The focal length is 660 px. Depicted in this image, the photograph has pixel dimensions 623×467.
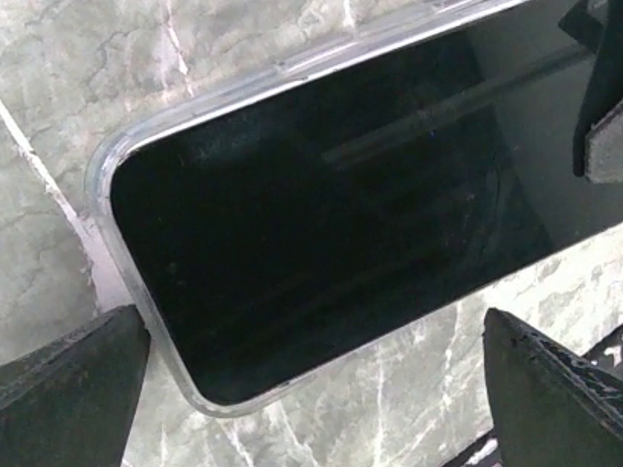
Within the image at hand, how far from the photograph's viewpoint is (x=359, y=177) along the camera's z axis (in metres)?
0.153

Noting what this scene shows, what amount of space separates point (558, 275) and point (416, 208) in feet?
0.257

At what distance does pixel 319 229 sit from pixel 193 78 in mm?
44

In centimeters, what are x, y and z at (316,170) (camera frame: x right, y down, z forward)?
(0.1, -1.4, 14.8)

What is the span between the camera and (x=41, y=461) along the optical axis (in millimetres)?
98

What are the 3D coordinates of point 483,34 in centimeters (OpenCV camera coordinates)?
(4.0, -4.6, 15.1)

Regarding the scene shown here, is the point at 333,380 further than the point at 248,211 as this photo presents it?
Yes

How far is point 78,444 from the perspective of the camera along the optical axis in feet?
0.365

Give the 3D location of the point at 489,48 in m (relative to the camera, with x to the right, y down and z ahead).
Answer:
(0.042, -0.043, 0.153)

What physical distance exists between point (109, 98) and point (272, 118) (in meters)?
0.034

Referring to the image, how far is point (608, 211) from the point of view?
187 mm

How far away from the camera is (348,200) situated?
0.504ft

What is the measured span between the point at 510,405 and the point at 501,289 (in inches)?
3.32

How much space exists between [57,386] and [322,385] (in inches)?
3.68

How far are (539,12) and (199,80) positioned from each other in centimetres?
8.1

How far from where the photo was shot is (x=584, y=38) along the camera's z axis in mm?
160

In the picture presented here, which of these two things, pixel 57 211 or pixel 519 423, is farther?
pixel 57 211

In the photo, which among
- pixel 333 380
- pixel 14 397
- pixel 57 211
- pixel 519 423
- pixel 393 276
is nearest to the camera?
pixel 14 397

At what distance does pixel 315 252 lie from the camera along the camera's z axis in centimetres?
15.4

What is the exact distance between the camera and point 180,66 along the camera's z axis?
142mm

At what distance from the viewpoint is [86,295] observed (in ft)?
0.486

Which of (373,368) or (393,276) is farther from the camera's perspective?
(373,368)

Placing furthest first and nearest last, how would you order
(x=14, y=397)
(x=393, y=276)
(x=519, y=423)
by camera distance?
(x=393, y=276) → (x=519, y=423) → (x=14, y=397)
